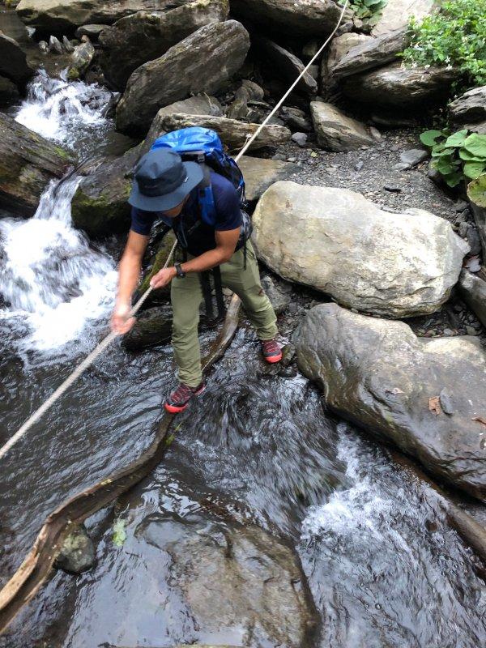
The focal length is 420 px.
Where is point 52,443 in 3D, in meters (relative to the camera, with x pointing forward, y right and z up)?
(4.73, -2.14, -1.34)

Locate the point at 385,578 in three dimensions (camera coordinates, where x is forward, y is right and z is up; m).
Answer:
(3.63, 1.22, -2.19)

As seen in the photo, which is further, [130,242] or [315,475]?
[315,475]

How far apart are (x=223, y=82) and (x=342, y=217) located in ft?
15.3

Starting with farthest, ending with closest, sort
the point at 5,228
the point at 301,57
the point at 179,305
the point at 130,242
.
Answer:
1. the point at 301,57
2. the point at 5,228
3. the point at 179,305
4. the point at 130,242

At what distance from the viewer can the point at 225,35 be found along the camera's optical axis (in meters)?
7.67

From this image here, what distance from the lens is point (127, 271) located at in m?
3.60

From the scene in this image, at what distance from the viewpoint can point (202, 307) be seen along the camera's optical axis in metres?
5.76

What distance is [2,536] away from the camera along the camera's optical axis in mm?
3873

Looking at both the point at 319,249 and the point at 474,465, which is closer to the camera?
the point at 474,465

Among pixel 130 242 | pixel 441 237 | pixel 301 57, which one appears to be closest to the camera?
pixel 130 242

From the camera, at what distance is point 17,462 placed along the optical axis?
4.53m

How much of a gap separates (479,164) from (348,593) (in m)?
5.24

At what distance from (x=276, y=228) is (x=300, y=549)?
3.96m

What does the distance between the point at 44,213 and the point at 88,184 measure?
1169mm

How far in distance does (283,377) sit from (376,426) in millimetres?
1327

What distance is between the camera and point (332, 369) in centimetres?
487

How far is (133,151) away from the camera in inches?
301

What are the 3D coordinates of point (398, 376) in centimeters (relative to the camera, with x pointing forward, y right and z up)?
(442, 162, -55)

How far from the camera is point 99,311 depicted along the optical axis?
6605mm

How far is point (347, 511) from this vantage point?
4105 mm

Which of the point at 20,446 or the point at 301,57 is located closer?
the point at 20,446

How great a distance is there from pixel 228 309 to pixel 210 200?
2717 millimetres
